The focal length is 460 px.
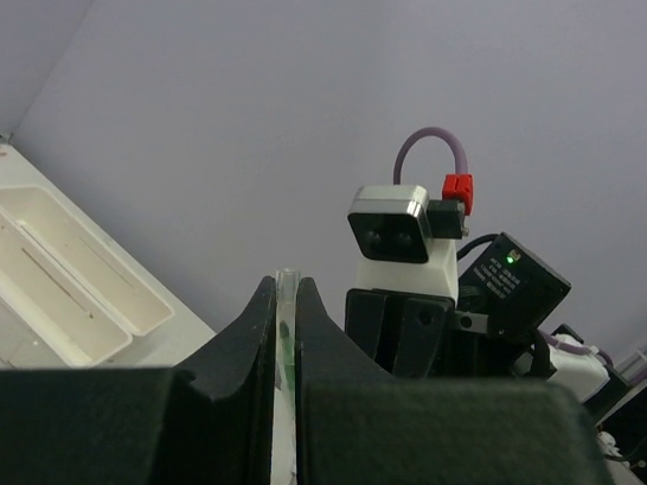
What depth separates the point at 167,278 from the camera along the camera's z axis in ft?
2.68

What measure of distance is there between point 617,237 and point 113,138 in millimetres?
825

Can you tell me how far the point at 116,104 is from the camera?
78.3 cm

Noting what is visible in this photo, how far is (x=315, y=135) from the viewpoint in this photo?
0.73 meters

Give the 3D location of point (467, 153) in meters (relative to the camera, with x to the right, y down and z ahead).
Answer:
(0.216, -0.134, 0.696)

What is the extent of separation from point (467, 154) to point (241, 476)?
68.3 centimetres

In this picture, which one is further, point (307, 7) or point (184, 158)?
point (184, 158)

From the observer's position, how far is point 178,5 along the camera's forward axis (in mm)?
735

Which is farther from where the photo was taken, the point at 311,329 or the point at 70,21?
the point at 70,21

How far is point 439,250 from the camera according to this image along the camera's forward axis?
25.6cm

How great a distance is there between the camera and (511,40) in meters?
0.66

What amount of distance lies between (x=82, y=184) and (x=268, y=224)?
0.35 m

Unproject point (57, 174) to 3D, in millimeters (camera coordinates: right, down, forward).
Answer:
(-486, -124, 823)

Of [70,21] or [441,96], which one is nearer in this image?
[441,96]

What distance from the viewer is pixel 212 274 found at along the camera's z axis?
0.80 metres

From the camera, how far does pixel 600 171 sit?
0.67 meters

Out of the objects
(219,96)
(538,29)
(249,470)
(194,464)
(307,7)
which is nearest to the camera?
(194,464)

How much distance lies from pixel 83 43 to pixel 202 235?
39.0 centimetres

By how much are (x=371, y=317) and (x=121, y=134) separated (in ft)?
2.29

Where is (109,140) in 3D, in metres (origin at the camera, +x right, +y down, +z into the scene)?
(-0.377, -0.180, 0.796)

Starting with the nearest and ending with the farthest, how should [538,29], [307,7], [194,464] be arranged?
1. [194,464]
2. [538,29]
3. [307,7]

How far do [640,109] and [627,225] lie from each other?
163 mm

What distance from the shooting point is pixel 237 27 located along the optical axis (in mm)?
725
